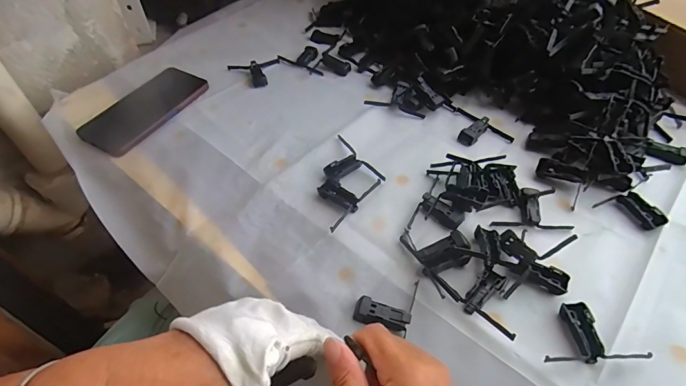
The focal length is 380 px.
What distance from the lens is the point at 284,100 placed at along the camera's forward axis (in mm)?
530

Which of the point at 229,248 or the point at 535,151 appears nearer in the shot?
the point at 229,248

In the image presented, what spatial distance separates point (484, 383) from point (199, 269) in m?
0.27

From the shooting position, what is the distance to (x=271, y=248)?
1.244ft

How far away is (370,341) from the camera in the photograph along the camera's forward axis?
0.823ft

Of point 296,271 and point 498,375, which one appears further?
point 296,271

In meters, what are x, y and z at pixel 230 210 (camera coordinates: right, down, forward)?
(-0.121, 0.019, 0.403)

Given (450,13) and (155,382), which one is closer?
(155,382)

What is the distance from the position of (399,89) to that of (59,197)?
57.2 cm

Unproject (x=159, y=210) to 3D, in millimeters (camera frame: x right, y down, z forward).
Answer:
(-203, 20, 417)

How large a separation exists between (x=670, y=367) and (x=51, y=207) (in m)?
0.84

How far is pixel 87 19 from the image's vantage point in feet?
1.86

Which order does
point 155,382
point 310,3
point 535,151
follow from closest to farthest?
1. point 155,382
2. point 535,151
3. point 310,3

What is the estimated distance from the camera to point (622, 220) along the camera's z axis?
0.40m

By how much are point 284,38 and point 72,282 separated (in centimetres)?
65.3

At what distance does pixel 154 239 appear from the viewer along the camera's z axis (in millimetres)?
403

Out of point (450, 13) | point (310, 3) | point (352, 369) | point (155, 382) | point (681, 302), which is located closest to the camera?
point (155, 382)

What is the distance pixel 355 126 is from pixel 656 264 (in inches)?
13.90

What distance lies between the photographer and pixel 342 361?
0.25 metres

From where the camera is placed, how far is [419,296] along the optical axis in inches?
13.73

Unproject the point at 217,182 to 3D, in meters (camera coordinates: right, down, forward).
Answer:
(-0.143, -0.012, 0.430)

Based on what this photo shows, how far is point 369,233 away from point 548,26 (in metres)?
0.35

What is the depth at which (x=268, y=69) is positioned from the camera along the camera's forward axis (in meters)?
0.57
